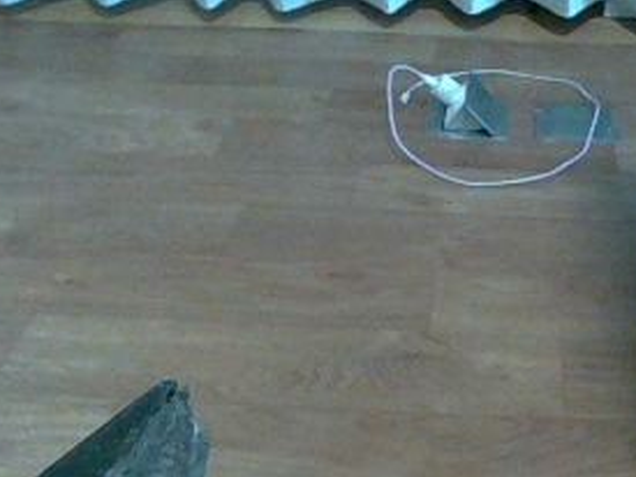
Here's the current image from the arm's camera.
<question>How far away does the floor at pixel (89, 244) sit from the point where this was shot in feet? Just the number.</question>
<answer>3.7</answer>
<question>Distance from camera: which is greater, the point at (493, 204) or the point at (602, 49)?</question>
<answer>point at (602, 49)</answer>
<question>What's the distance from my viewpoint to the point at (549, 475) in feet? Just the number.</question>
<answer>2.5</answer>
<question>The point at (153, 3) and the point at (119, 112): which of them is farther from the lens?</question>
<answer>point at (153, 3)</answer>
